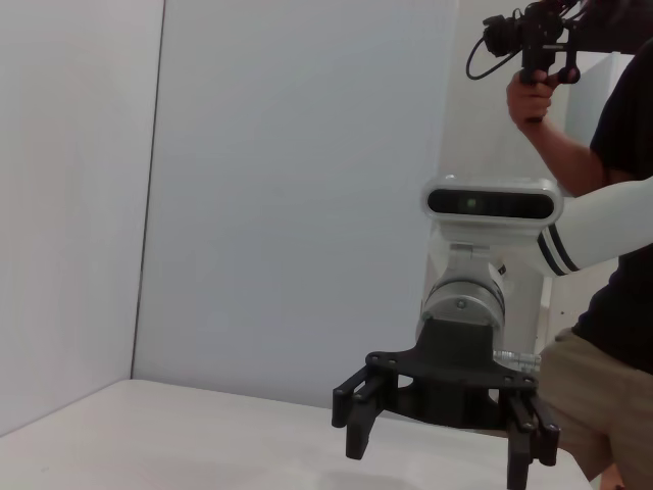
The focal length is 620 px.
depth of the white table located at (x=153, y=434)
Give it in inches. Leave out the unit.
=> 27.8
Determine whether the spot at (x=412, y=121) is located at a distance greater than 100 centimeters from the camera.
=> No.
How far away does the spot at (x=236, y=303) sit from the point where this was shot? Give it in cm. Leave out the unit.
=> 85.3
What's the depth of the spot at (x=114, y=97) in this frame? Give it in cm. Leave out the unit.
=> 73.3
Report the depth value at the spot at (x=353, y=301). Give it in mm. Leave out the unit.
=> 832
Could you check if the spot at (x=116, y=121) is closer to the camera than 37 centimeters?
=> No.
